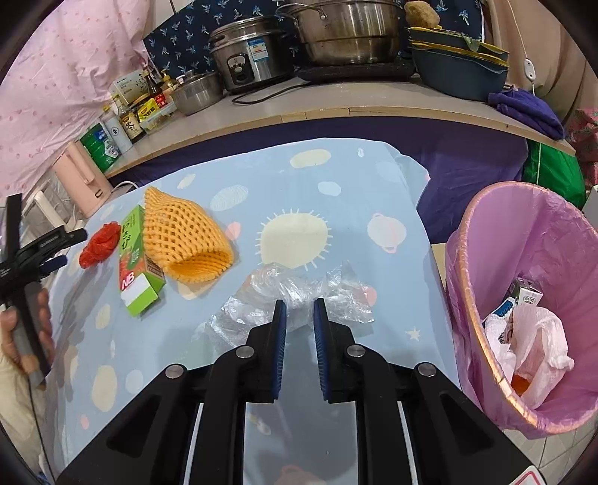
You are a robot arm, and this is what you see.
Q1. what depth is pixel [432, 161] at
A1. 41.9 cm.

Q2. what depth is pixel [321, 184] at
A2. 23.7 cm.

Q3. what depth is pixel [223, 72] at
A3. 53.9 cm.

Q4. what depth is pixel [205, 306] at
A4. 17.6 cm.

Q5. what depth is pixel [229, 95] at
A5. 64.6 cm.

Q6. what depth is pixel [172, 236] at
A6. 16.3 cm.

